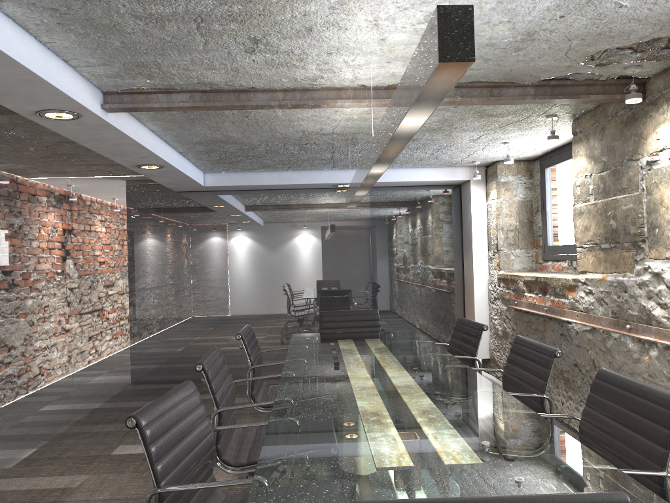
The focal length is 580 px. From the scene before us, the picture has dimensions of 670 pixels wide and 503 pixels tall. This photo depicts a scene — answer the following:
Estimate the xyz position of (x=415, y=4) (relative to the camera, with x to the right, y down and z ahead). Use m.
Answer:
(0.29, -0.88, 2.08)

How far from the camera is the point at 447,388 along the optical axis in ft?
7.78

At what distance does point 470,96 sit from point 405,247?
10.7 ft

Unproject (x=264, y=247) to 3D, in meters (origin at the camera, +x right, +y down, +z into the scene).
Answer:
(-0.76, -0.04, 6.22)

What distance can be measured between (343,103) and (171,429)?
191cm

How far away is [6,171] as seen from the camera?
12.3 feet

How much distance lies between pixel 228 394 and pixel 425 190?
4.12 m

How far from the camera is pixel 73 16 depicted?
209 cm

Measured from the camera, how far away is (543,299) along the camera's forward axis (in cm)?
448

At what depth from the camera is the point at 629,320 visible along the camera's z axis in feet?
10.8

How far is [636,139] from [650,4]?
118cm

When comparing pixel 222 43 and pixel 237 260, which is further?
pixel 237 260

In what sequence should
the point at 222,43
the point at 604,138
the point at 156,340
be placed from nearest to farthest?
the point at 222,43 < the point at 604,138 < the point at 156,340

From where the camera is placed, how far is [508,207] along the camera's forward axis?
219 inches

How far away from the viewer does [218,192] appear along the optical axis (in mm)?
6213

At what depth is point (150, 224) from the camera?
618 cm

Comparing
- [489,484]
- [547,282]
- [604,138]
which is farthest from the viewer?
[547,282]

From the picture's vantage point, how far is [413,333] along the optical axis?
407 centimetres

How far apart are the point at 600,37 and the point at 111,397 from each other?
197 inches

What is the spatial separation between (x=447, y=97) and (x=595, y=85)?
818 millimetres

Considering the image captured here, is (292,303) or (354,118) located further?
(292,303)

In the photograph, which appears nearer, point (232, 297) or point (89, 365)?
point (89, 365)

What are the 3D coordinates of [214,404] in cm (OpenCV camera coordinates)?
(-50, 63, 240)
